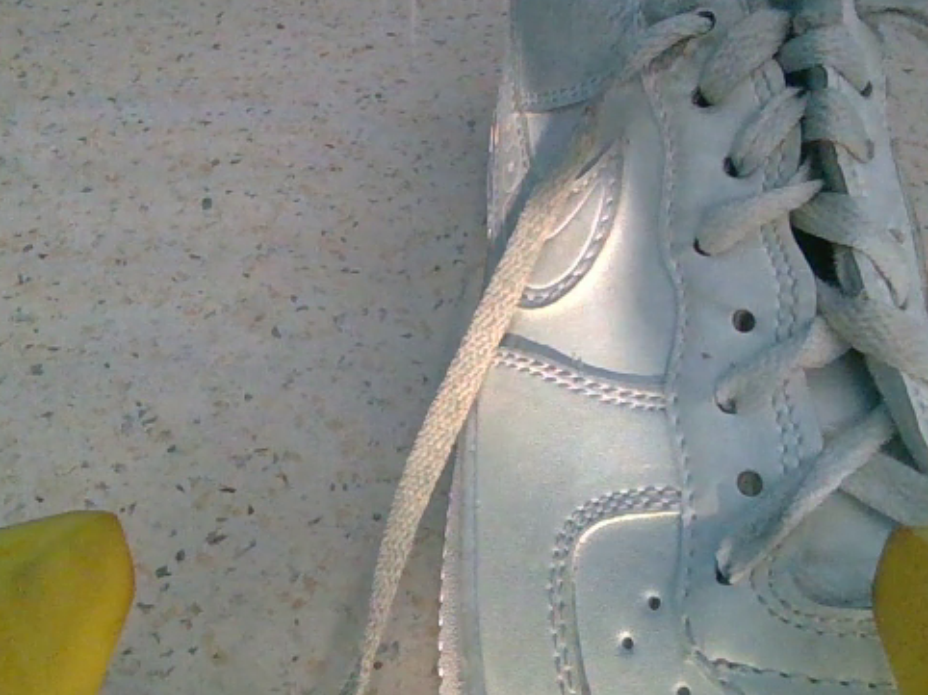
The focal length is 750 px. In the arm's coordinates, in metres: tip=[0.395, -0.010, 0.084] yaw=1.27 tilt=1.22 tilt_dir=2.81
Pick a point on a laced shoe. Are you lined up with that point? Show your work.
Laced shoe: at (645, 464)
Going straight down, the gripper lands at: (478, 667)
Gap right in the picture ≈ 0.024 m
Gap up in the picture ≈ 0.023 m
Picture right, in the arm's axes = (cos(yaw), sin(yaw)) = (cos(1.27), sin(1.27)) = (0.296, 0.955)
Picture up, in the arm's axes = (-sin(yaw), cos(yaw)) = (-0.955, 0.296)
Move = gap right * picture right + gap up * picture up = 0.024 * (0.296, 0.955) + 0.023 * (-0.955, 0.296) = (-0.015, 0.030) m
Target = tip + move = (0.395, -0.010) + (-0.015, 0.030) = (0.380, 0.020) m
Distance to move = sqrt((-0.015)^2 + 0.030^2) = 0.034 m
Lined up (within 0.02 m)? 0.034 >= 0.02, so no
